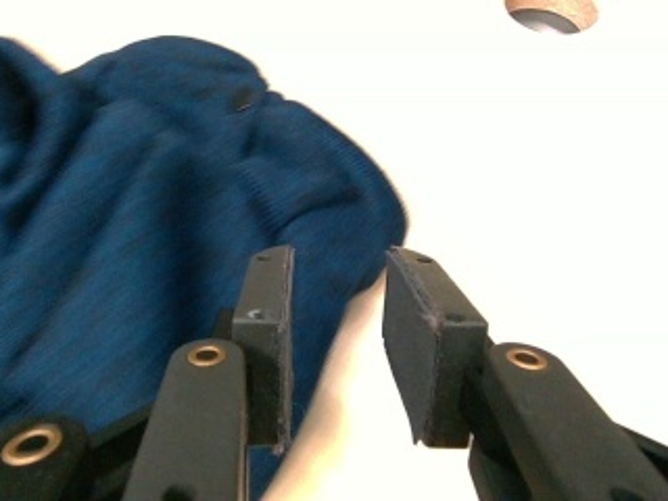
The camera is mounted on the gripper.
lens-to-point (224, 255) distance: 7.0 in
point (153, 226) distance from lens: 6.7 in
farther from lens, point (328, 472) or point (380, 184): Point (380, 184)
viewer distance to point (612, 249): 7.4 in
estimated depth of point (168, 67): 8.6 in
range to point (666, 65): 9.4 in
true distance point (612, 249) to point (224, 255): 6.0 in
